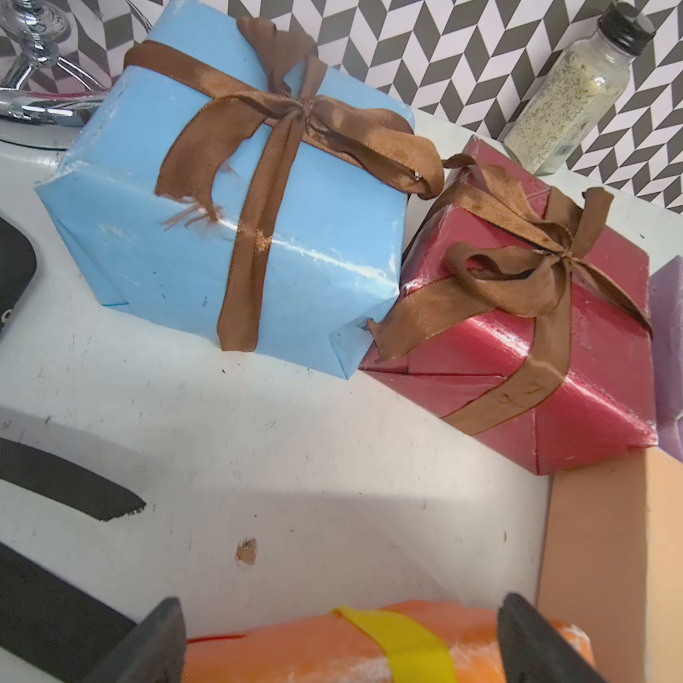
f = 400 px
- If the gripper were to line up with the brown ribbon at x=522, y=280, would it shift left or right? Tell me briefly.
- Looks like right.
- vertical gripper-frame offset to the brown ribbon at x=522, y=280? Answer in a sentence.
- Move 40 millimeters up.
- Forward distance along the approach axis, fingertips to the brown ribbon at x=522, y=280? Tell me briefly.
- Roughly 121 millimeters ahead of the tips.
